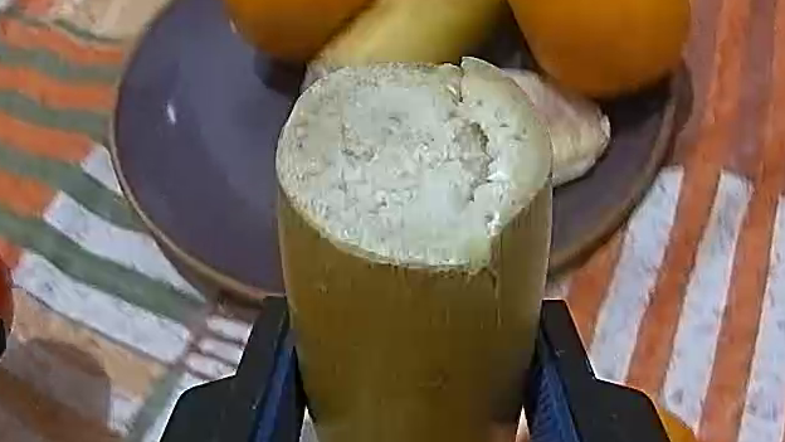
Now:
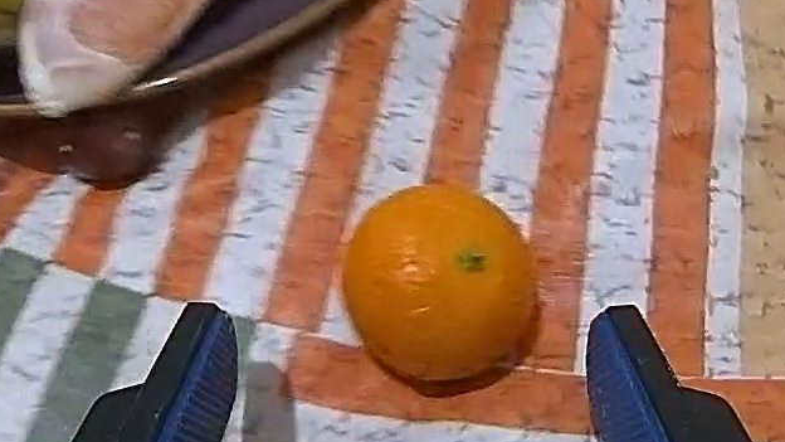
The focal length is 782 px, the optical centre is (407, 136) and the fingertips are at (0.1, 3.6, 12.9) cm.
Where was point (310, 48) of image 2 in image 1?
[549, 282]
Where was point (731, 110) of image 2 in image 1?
out of view
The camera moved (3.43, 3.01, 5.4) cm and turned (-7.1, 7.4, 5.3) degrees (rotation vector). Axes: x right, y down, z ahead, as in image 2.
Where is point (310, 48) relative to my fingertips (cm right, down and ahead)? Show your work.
Same point in image 1: (549, 282)
Lens distortion: small
Without the rotation = (549, 282) rotated by (7.1, -7.4, -5.3) degrees = (453, 173)
Shift in x = 453 - 310 = 143 px
Pixels from centre = 453 - 407 = 46 px
Depth = (focal length · move right - pixels from centre · move ahead) / shift = (782 · 3.43 - 46 · 5.4) / 143 = (2682.26 - 248.4) / 143 = 2433.86 / 143 = 17.0 cm
Right of the camera = (x - centre x) · depth / focal length = (310 - 407) · 17.0 / 782 = -2.1 cm
Down from the camera = (y - centre y) · depth / focal length = (48 - 136) · 17.0 / 782 = -1.9 cm
From the fingertips = (right, down, depth) - fingertips = (-2.1, -1.9, 17.0) - (0.1, 3.6, 12.9) = (-2.2, -5.5, 4.1) cm
Between the fingers? no
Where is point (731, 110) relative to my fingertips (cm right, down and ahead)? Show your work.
Same point in image 1: out of view, so can't triangulate
Estimated depth ≈ 15.1 cm
Right of the camera ≈ 6.7 cm
Down from the camera ≈ -0.5 cm
From the fingertips = (right, down, depth) - fingertips = (6.7, -0.5, 15.1) - (0.1, 3.6, 12.9) = (6.6, -4.1, 2.2) cm
Between the fingers? no
